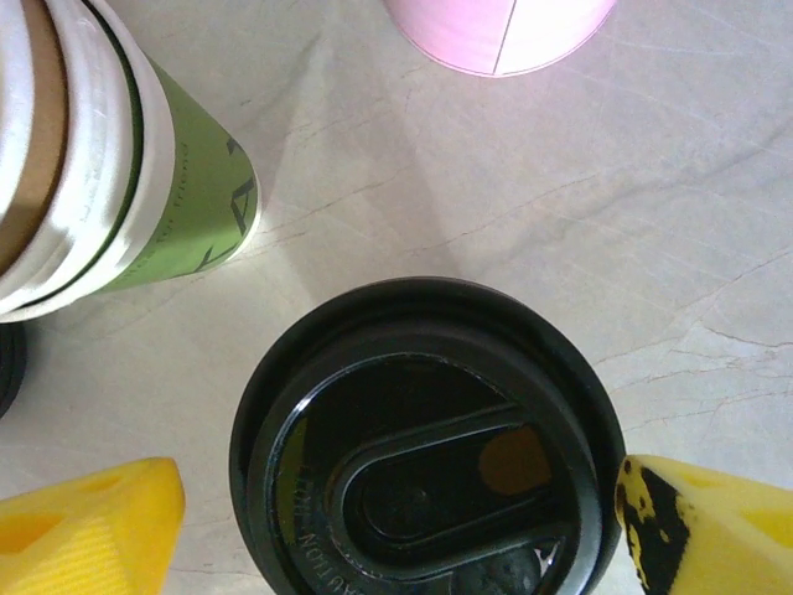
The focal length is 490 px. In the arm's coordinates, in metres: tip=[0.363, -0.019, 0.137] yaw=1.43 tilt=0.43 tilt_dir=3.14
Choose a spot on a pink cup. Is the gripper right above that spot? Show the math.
Pink cup: at (502, 30)
Where the gripper would land: (401, 465)
Offset right in the image: about 0.034 m
Offset up in the image: about 0.126 m
Image right, in the arm's axes = (cos(yaw), sin(yaw)) = (cos(1.43), sin(1.43)) = (0.140, 0.990)
Image up, in the arm's axes = (-sin(yaw), cos(yaw)) = (-0.990, 0.140)
Move = offset right * image right + offset up * image up = 0.034 * (0.140, 0.990) + 0.126 * (-0.990, 0.140) = (-0.120, 0.051) m
Goal = tip + move = (0.363, -0.019) + (-0.120, 0.051) = (0.243, 0.032) m
Distance to move = sqrt((-0.120)^2 + 0.051^2) = 0.130 m
Lined up (within 0.02 m)? 0.130 >= 0.02, so no
